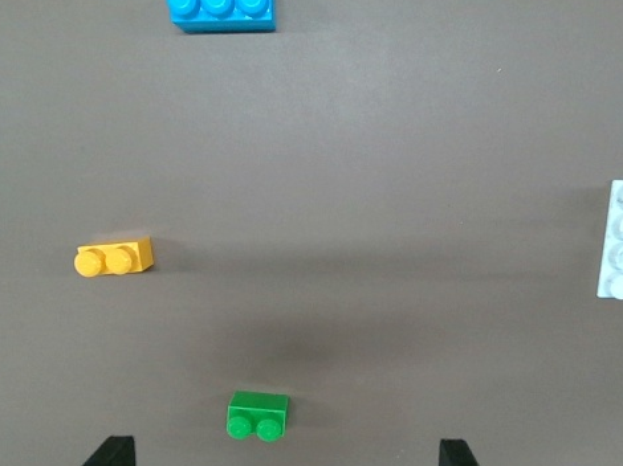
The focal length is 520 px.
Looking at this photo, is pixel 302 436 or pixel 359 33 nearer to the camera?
pixel 359 33

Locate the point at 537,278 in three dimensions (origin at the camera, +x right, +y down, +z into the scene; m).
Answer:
(0.248, 0.050, 0.554)

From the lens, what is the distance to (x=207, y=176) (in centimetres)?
54.7

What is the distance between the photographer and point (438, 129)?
0.53 metres

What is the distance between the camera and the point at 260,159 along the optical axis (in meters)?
0.54

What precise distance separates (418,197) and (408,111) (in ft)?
0.29

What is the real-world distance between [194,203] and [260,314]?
0.462ft

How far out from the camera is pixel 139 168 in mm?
548

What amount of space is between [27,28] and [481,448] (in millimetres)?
672

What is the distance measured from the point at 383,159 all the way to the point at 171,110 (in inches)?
8.85

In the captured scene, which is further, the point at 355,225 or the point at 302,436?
the point at 302,436

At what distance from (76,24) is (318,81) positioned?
0.820 feet

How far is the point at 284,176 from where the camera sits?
545mm

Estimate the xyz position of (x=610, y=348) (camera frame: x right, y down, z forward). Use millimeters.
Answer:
(338, 131, 565)

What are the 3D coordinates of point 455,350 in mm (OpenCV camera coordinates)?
(162, 132, 570)

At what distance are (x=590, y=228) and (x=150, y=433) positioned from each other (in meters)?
0.55

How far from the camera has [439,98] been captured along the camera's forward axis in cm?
52.7

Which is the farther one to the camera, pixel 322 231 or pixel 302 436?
pixel 302 436

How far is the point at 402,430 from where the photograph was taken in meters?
0.59

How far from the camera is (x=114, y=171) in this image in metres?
0.55

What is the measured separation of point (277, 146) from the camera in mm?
540
